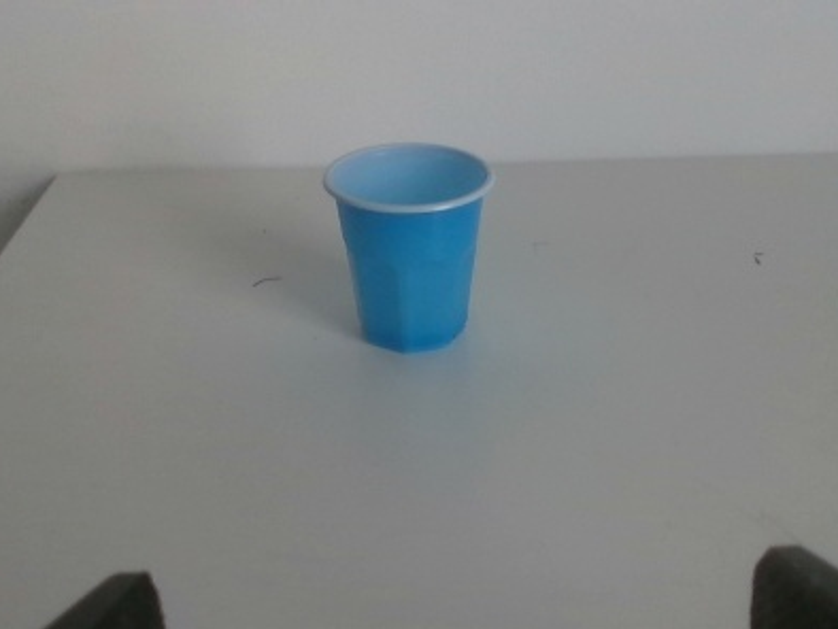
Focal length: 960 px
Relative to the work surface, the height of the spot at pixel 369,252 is 53 millimetres.
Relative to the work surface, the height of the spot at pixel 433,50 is 75 millimetres.
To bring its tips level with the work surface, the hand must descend 144 millimetres.
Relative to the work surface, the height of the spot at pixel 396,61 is 70 millimetres.
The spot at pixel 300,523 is 0 millimetres above the work surface.
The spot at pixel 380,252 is 54 millimetres above the work surface.
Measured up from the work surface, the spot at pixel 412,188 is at 61 millimetres.
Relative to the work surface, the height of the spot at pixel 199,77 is 62 millimetres.
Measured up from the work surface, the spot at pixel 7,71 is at 68 millimetres.
